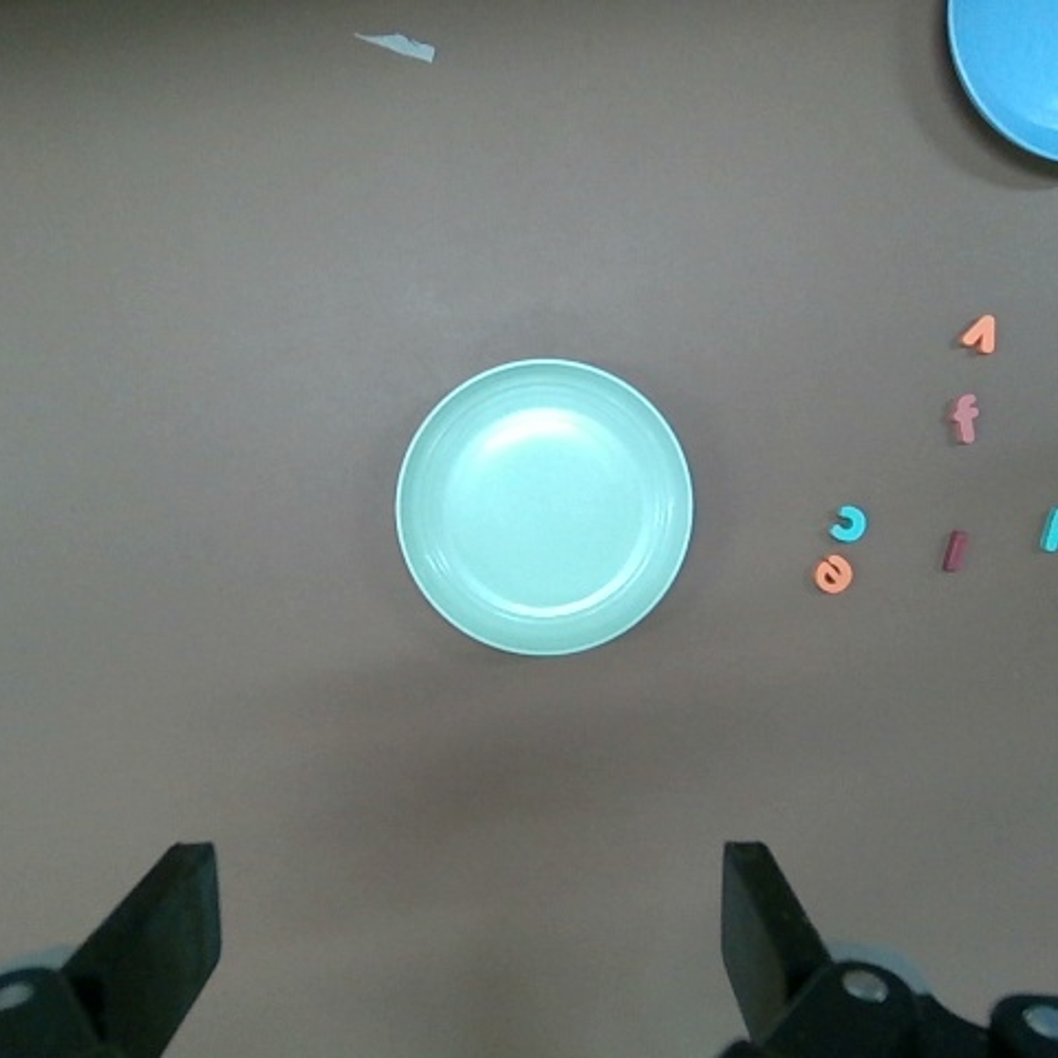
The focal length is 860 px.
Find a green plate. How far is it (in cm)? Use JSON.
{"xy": [543, 505], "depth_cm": 58.8}
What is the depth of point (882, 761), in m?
0.617
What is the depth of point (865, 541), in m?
0.600
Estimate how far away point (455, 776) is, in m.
0.612
